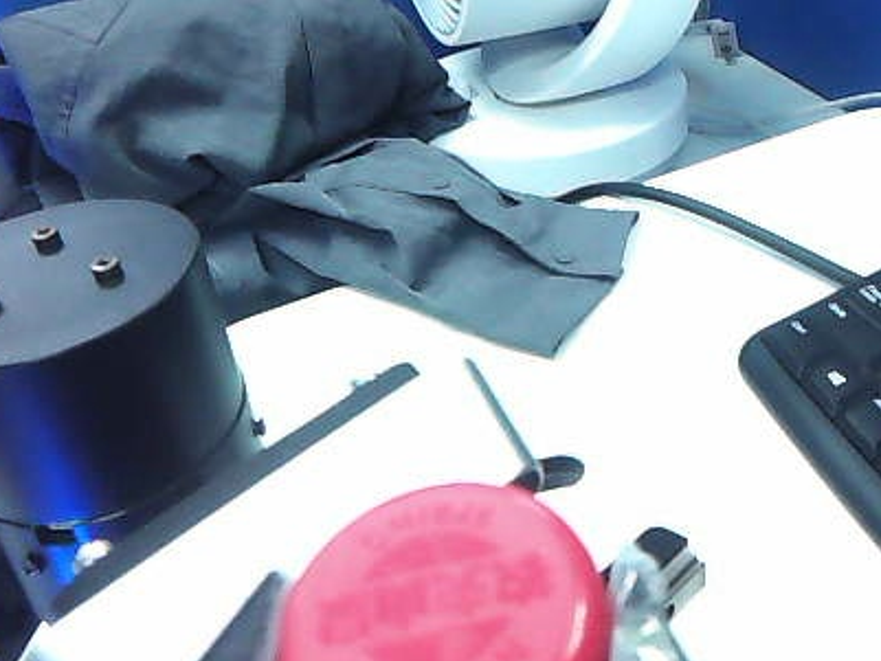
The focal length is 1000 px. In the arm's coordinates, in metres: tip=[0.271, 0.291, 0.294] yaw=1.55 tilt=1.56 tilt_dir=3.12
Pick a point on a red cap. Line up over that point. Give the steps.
Red cap: at (444, 613)
Where the gripper would land: (451, 593)
Gap right in the picture: about 0.001 m
Gap up in the picture: about -0.008 m
Picture right, in the arm's axes = (cos(yaw), sin(yaw)) = (cos(1.55), sin(1.55)) = (0.021, 1.000)
Picture up, in the arm's axes = (-sin(yaw), cos(yaw)) = (-1.000, 0.021)
Move = gap right * picture right + gap up * picture up = 0.001 * (0.021, 1.000) + (-0.008) * (-1.000, 0.021) = (0.008, 0.001) m
New position = tip + move = (0.271, 0.291) + (0.008, 0.001) = (0.279, 0.292) m
Length of the move = sqrt(0.008^2 + 0.001^2) = 0.008 m
Lined up to begin with (within 0.02 m)? 0.008 < 0.02, so yes
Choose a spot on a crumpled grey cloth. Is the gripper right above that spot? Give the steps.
Crumpled grey cloth: at (244, 121)
Where the gripper would land: (451, 593)
Gap right in the picture: about -0.160 m
Gap up in the picture: about 0.386 m
Picture right, in the arm's axes = (cos(yaw), sin(yaw)) = (cos(1.55), sin(1.55)) = (0.021, 1.000)
Picture up, in the arm's axes = (-sin(yaw), cos(yaw)) = (-1.000, 0.021)
Move = gap right * picture right + gap up * picture up = -0.160 * (0.021, 1.000) + 0.386 * (-1.000, 0.021) = (-0.389, -0.152) m
New position = tip + move = (0.271, 0.291) + (-0.389, -0.152) = (-0.118, 0.139) m
Length of the move = sqrt((-0.389)^2 + (-0.152)^2) = 0.418 m
Lined up (within 0.02 m)? 0.418 >= 0.02, so no
